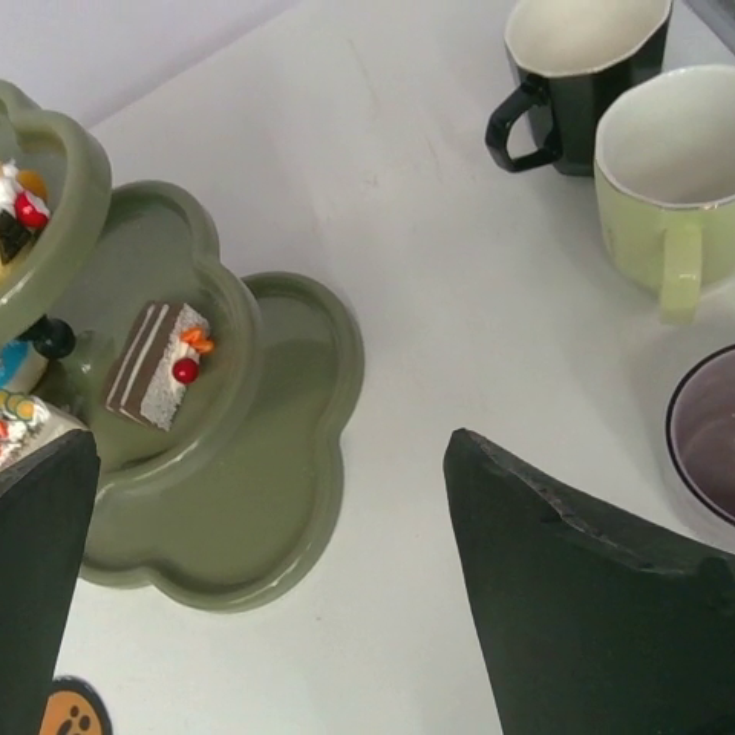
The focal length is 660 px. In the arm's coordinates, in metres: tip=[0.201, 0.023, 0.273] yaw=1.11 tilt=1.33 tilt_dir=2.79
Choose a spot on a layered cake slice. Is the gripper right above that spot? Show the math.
Layered cake slice: pixel (156, 366)
Where the gripper would land: (473, 572)
Gap right in the picture ≈ -0.120 m
Gap up in the picture ≈ 0.090 m
Picture right, in the arm's axes = (cos(yaw), sin(yaw)) = (cos(1.11), sin(1.11)) = (0.445, 0.896)
Picture up, in the arm's axes = (-sin(yaw), cos(yaw)) = (-0.896, 0.445)
Move = gap right × picture right + gap up × picture up = -0.120 × (0.445, 0.896) + 0.090 × (-0.896, 0.445) = (-0.134, -0.067) m
New position = tip + move = (0.201, 0.023) + (-0.134, -0.067) = (0.067, -0.044) m
Distance to move = √((-0.134)² + (-0.067)²) = 0.150 m
Lined up (within 0.02 m)? 0.150 ≥ 0.02, so no
